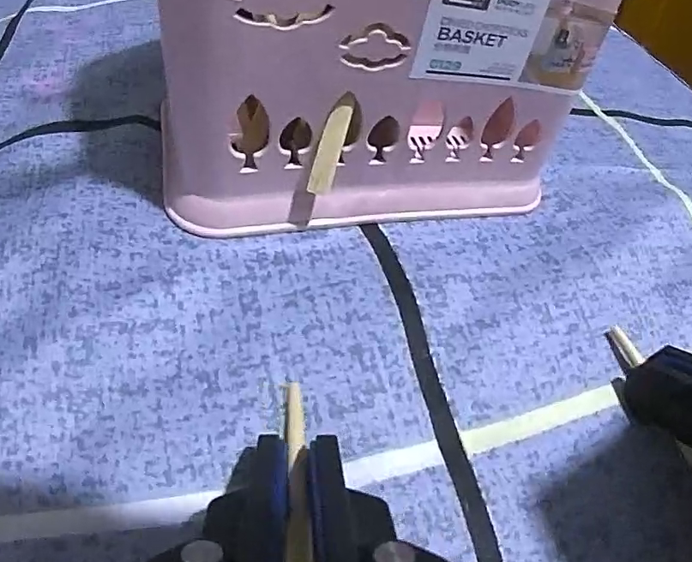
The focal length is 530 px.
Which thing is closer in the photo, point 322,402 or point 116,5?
point 322,402

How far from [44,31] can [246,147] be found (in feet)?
0.66

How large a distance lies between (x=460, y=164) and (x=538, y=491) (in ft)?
0.36

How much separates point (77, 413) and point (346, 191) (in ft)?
0.35

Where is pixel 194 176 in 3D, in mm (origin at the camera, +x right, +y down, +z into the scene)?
(-47, -33, 158)

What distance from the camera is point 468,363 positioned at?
0.15m

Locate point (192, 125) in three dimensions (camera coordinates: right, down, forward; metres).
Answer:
(-0.043, -0.045, 0.143)

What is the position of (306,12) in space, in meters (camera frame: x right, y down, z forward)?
(-0.009, -0.068, 0.121)

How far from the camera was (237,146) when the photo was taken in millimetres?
151

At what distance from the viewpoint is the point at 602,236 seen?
19.6 cm

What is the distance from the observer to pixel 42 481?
0.11 meters

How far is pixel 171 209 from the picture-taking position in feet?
0.55

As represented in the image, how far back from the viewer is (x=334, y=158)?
0.16 meters

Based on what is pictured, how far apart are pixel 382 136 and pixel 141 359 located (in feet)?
0.32

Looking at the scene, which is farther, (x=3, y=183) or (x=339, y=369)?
(x=3, y=183)

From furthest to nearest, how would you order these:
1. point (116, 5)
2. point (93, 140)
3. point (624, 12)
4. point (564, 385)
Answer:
point (624, 12), point (116, 5), point (93, 140), point (564, 385)

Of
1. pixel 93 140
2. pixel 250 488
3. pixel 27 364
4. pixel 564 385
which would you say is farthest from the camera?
pixel 93 140

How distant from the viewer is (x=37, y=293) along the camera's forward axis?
13.9cm

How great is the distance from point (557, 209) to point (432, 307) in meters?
0.08

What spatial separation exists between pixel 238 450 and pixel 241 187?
0.268 ft

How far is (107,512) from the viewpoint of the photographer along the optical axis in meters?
0.11

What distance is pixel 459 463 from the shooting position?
13.0 cm

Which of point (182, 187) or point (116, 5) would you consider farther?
point (116, 5)
